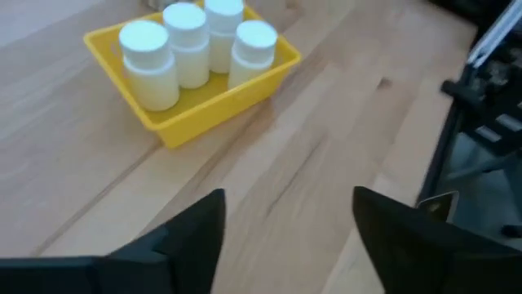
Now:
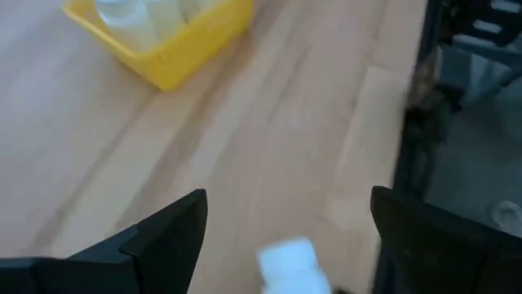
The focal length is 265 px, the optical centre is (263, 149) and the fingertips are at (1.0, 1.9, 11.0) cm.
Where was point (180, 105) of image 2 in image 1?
[182, 167]
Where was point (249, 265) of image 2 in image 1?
out of view
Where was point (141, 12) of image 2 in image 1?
[167, 68]
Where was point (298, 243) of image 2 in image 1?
out of view
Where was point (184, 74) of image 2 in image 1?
[195, 134]
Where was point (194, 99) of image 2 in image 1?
[199, 162]
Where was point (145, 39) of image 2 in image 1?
[163, 96]
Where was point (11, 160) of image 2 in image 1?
out of view
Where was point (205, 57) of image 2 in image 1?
[221, 120]
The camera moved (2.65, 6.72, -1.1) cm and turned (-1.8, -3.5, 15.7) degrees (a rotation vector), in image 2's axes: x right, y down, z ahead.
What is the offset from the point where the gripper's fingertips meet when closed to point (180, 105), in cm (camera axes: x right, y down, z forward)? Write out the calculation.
Same point in image 1: (182, 167)
Lens distortion: small
With the camera's turn undone = (182, 167) rotated by (1.8, 3.5, -15.7) degrees = (206, 177)
Disparity in y = 177 − 105 = 72 px
Pixels from centre = 177 − 149 = 28 px
Depth = (focal length × move down − pixels from centre × move ahead) ÷ disparity = (265 × 6.72 − 28 × (-1.1)) ÷ 72 = (1780.8 − (-30.8)) ÷ 72 = 1811.6 ÷ 72 = 25.2 cm
Right of the camera = (x − centre x) × depth ÷ focal length = (180 − 263) × 25.2 ÷ 265 = -7.9 cm
Down from the camera = (y − centre y) × depth ÷ focal length = (105 − 149) × 25.2 ÷ 265 = -4.2 cm
Offset = (right, down, depth) − fingertips = (-7.9, -4.2, 25.2) − (1.0, 1.9, 11.0) = (-8.9, -6.1, 14.2) cm
Between the fingers? no
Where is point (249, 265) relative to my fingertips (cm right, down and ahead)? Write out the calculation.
Same point in image 1: out of view, so can't triangulate
Depth by eye ≈ 18.4 cm
Right of the camera = (x − centre x) × depth ÷ focal length = (249 − 263) × 18.4 ÷ 265 = -1.0 cm
Down from the camera = (y − centre y) × depth ÷ focal length = (265 − 149) × 18.4 ÷ 265 = 8.1 cm
Offset = (right, down, depth) − fingertips = (-1.0, 8.1, 18.4) − (1.0, 1.9, 11.0) = (-2.0, 6.2, 7.4) cm
Between the fingers? no
